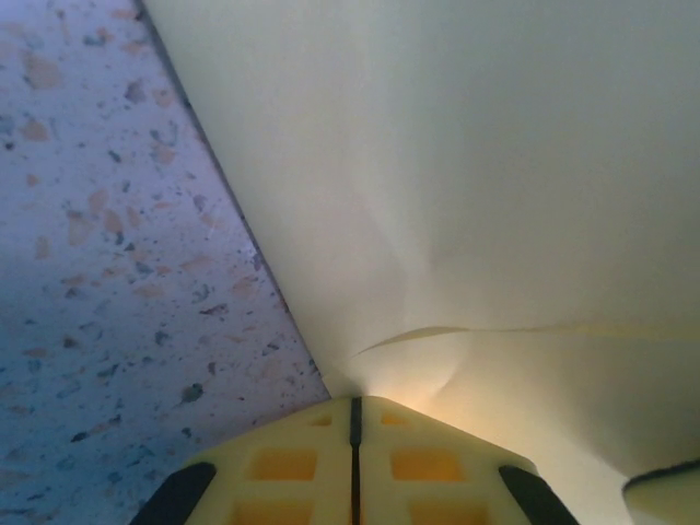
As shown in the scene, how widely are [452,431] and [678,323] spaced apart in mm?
47

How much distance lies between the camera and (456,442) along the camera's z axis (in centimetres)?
6.8

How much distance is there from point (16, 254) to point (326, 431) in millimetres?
52

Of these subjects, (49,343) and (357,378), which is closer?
(49,343)

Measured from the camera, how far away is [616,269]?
8.2 centimetres

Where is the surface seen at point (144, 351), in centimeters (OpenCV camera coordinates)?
(-3.2, 1.4, 6.7)

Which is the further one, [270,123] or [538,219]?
[538,219]

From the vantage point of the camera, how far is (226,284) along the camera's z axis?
71 mm

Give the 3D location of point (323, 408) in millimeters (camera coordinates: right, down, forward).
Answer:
(-5, 28, 81)

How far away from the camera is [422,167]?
0.264 feet

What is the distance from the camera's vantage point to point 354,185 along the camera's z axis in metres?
0.075

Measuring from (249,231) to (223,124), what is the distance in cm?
1.7

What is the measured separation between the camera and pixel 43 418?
0.062 m

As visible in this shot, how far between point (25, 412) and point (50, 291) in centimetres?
1.9

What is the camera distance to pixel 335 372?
87mm

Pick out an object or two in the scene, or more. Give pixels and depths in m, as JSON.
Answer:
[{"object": "paper plane", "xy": [492, 165], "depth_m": 0.083}, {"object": "desk", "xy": [109, 273], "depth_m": 0.061}]

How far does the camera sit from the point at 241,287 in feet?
0.237
